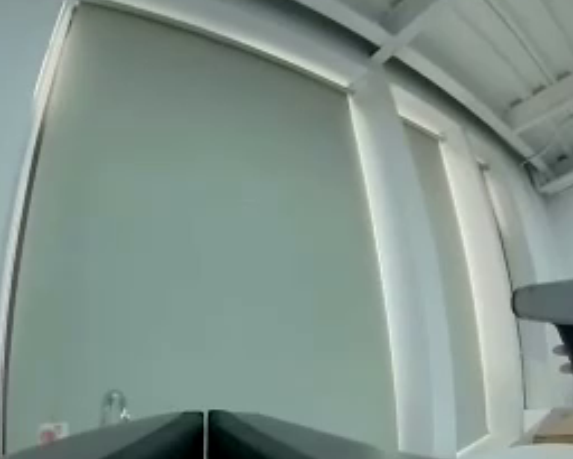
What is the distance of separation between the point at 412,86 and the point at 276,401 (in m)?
2.25

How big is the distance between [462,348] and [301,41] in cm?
202.6

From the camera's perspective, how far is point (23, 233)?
790mm

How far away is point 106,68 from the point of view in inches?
45.15

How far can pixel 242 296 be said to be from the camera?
1176 mm

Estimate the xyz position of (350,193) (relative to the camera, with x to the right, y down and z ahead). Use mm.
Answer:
(329, -184, 1770)

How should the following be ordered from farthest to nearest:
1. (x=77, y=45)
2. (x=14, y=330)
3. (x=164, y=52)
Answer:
(x=164, y=52)
(x=77, y=45)
(x=14, y=330)

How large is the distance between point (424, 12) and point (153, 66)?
5.154ft

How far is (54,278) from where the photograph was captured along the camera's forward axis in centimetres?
80.9

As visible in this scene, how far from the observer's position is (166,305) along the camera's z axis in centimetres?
99.5

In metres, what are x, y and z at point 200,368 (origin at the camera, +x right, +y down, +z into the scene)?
(-0.261, 0.442, 0.991)

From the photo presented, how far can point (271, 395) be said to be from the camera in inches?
44.01

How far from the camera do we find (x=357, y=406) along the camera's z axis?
134.7 cm

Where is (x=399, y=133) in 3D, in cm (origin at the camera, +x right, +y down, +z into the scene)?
(67.2, -56.2, 199.1)

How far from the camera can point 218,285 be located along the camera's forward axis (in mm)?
1132

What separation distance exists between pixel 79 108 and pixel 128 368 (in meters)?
0.92

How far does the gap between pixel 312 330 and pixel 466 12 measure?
2225 millimetres

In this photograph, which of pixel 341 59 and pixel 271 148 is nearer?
pixel 271 148

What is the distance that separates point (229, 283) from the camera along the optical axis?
116.3 centimetres

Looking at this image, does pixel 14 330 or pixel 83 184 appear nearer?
pixel 14 330

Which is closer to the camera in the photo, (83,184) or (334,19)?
(83,184)

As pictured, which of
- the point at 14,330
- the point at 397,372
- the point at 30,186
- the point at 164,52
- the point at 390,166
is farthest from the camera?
the point at 390,166

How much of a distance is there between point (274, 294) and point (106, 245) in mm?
637
